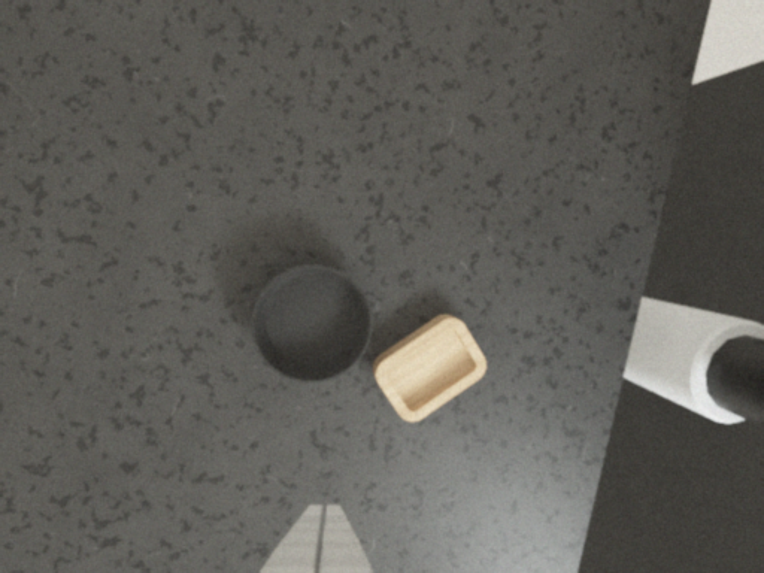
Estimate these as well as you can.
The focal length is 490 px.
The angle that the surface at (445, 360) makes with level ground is 0°.
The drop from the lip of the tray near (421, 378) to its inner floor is 0.8 centimeters.
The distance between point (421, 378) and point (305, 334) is 9.5 centimeters.
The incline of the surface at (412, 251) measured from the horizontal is 0°.
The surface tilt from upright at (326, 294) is 90°.
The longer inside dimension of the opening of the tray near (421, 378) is 6.2 centimeters.
